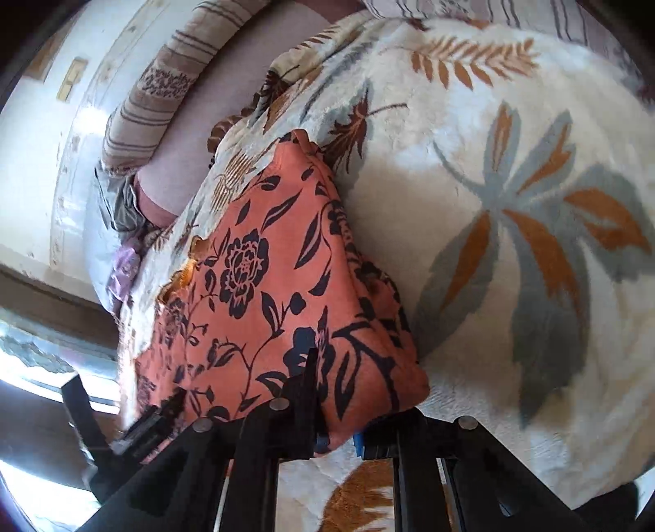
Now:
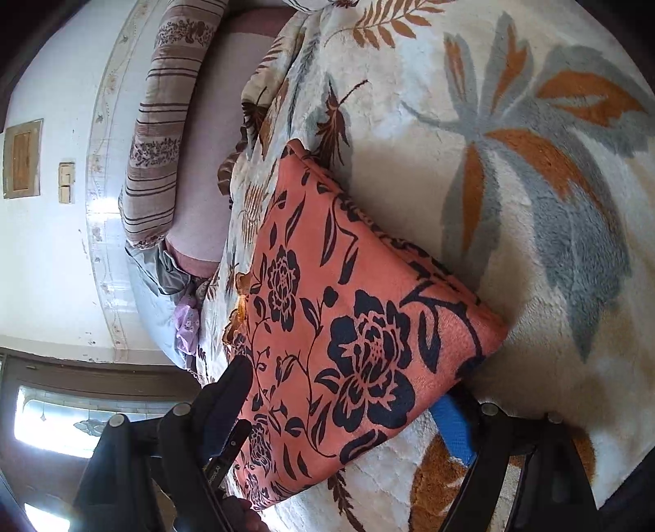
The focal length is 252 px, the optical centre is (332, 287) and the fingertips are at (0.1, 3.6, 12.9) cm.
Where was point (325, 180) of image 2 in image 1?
[327, 183]
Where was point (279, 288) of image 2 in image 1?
[238, 271]
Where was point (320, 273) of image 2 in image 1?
[292, 275]
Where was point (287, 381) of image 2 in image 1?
[222, 368]
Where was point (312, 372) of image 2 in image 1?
[257, 369]
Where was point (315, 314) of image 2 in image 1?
[275, 314]
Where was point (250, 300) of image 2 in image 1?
[202, 270]
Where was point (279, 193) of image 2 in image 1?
[268, 175]
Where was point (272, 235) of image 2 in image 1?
[243, 212]
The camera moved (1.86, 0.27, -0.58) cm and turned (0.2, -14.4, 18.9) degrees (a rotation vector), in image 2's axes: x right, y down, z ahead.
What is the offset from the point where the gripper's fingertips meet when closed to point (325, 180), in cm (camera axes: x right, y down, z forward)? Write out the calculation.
Match in image 1: (327, 183)
Lens distortion: small
With the camera's turn undone = (327, 183) rotated by (-0.2, 14.4, -18.9) degrees = (356, 180)
Disparity in x = 356 - 325 = 31 px
Pixels from centre = 356 - 332 = 24 px
Depth = (focal length * move right - pixels from centre * move ahead) / disparity = (252 * 1.86 - 24 * (-0.58)) / 31 = (468.72 - (-13.92)) / 31 = 482.64 / 31 = 15.6 cm
Right of the camera: about -0.4 cm
Down from the camera: about -7.1 cm
From the fingertips = (right, down, depth) - fingertips = (-0.4, -7.1, 15.6) - (0.1, 3.6, 12.9) = (-0.5, -10.7, 2.7) cm
Between the fingers? no
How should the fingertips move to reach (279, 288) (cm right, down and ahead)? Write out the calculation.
Match in image 1: (238, 271)
Lens distortion: too large to triangulate
Estimated depth: about 21.8 cm
Right of the camera = (x - centre x) * depth / focal length = (279 - 332) * 21.8 / 252 = -4.6 cm
Down from the camera = (y - centre y) * depth / focal length = (288 - 287) * 21.8 / 252 = 0.1 cm
From the fingertips = (right, down, depth) - fingertips = (-4.6, 0.1, 21.8) - (0.1, 3.6, 12.9) = (-4.7, -3.5, 8.9) cm
Between the fingers? no
